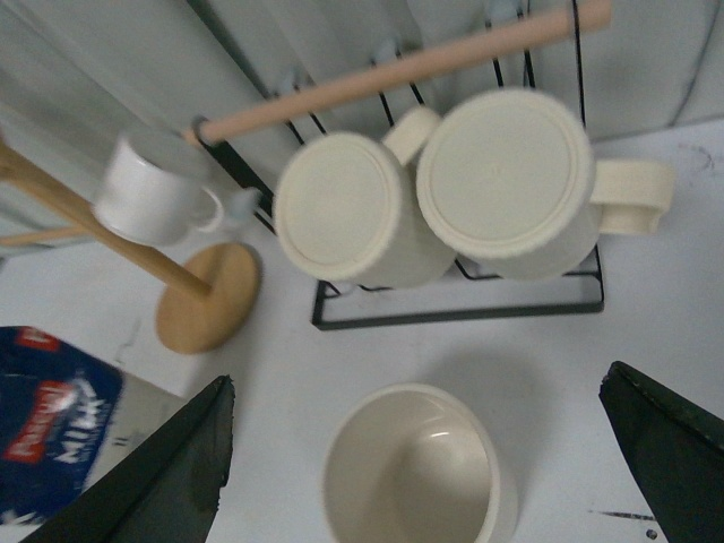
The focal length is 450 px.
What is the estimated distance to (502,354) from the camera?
31.6 centimetres

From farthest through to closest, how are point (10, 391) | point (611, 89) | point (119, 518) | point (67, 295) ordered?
1. point (67, 295)
2. point (611, 89)
3. point (10, 391)
4. point (119, 518)

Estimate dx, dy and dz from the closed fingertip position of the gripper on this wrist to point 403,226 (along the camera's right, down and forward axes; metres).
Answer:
(0.012, -0.046, 0.114)

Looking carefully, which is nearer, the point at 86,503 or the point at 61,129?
the point at 86,503

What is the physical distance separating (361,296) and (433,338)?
0.077 meters

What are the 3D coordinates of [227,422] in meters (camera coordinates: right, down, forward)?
(-0.029, 0.031, 0.096)

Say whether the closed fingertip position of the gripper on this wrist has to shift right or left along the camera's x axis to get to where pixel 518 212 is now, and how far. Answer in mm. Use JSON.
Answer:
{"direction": "right", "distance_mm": 58}

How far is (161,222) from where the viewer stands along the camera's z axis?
33.9 centimetres

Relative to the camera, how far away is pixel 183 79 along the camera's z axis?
1.046 feet

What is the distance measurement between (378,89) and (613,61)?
162 millimetres

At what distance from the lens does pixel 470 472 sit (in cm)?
28.4

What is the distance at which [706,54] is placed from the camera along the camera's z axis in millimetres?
276

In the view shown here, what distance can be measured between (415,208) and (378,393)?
10.0cm

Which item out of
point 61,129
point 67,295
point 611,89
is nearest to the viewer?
point 611,89

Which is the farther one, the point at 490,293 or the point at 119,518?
the point at 490,293

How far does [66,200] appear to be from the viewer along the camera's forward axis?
321 millimetres

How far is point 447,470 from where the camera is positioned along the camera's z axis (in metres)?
0.289

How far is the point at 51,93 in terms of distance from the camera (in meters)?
0.346

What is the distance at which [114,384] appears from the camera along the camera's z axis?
0.290 meters

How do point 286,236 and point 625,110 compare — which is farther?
point 625,110

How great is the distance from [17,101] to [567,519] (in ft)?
1.618

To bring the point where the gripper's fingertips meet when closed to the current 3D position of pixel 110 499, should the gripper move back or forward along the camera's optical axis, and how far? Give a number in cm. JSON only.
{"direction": "back", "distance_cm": 3.6}

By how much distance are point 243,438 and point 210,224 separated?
18.3 centimetres

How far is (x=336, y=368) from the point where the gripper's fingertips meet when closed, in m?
0.275

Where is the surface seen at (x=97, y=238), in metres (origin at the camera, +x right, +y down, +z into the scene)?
(-0.208, -0.031, 0.351)

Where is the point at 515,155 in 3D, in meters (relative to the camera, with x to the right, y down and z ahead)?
(0.064, -0.051, 0.189)

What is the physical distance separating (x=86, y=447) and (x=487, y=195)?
264 mm
